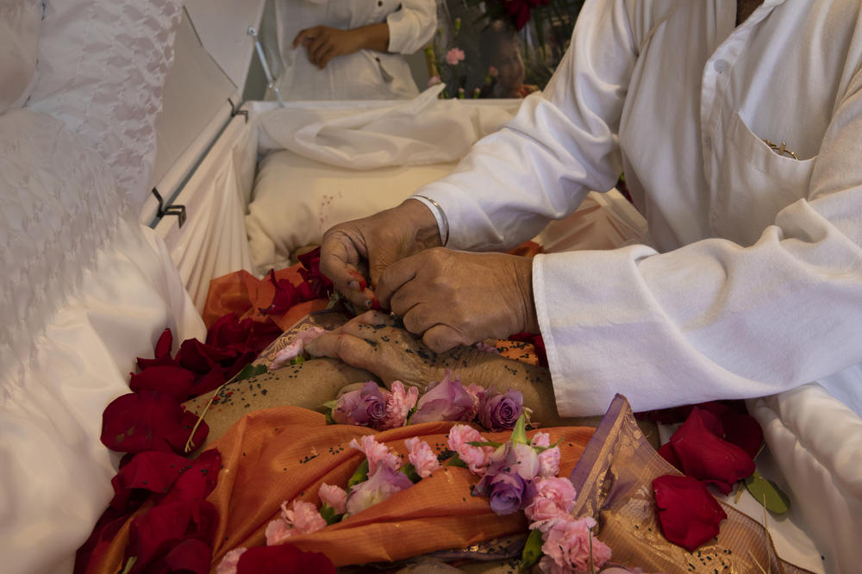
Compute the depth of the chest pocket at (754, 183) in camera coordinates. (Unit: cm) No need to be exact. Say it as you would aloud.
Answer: Sixty-four centimetres.
